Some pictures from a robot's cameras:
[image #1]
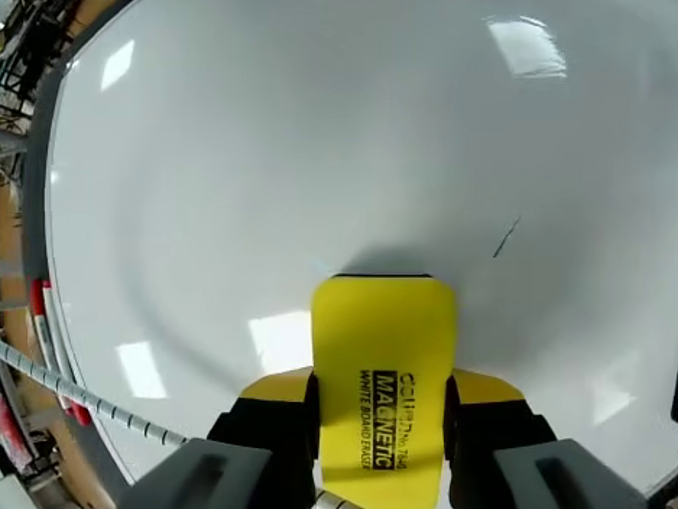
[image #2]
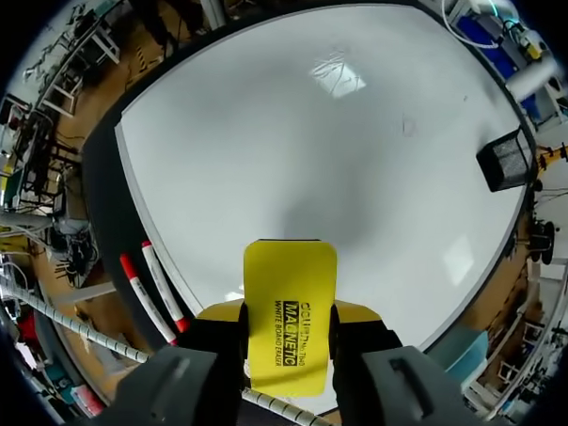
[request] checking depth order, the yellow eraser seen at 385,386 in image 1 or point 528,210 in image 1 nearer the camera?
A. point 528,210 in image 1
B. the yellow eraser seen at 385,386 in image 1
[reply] B.
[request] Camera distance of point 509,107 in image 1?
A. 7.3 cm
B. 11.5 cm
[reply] B.
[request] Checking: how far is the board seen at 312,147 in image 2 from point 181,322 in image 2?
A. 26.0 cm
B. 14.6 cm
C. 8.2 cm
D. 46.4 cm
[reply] A.
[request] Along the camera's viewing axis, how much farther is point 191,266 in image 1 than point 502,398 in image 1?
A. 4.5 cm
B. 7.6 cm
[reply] B.
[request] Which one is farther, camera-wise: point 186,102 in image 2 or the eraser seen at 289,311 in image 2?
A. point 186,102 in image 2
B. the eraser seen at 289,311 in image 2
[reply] A.
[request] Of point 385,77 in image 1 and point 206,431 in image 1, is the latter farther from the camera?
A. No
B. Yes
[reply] B.
